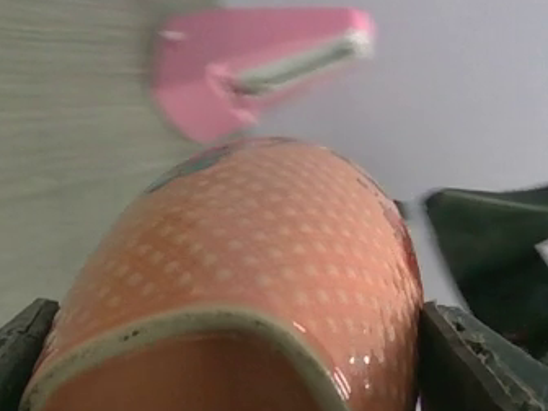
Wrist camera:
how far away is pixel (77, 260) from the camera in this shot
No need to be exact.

I'd estimate 534mm.

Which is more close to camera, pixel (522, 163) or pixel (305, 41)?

The nearer one is pixel (305, 41).

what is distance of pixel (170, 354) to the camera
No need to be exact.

Looks like 96mm.

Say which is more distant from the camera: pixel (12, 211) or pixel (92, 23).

Pixel (92, 23) sits farther back.

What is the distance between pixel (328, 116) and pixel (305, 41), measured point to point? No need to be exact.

About 232mm apart.

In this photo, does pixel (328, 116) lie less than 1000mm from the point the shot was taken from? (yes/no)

Yes

